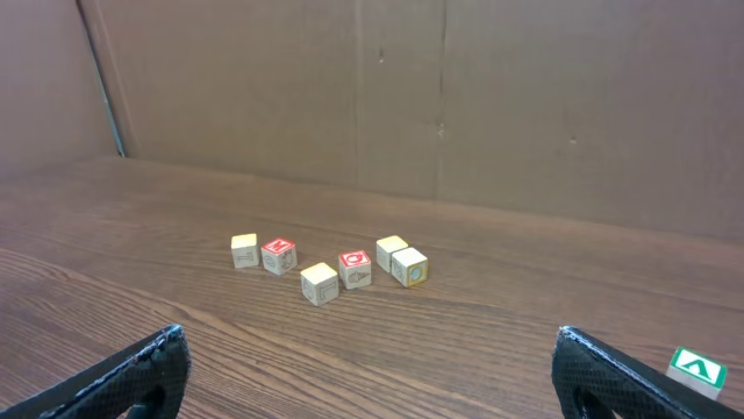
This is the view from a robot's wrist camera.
Q1. how far r the fingers from the white block at (319,277)
A1. 31.1 centimeters

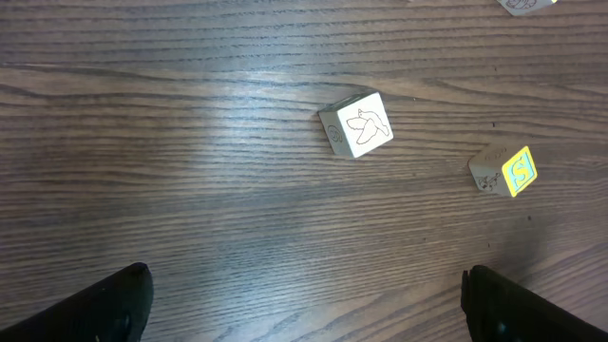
Q2. how far r the fingers from the white block at (353,119)
A2. 10.8 centimeters

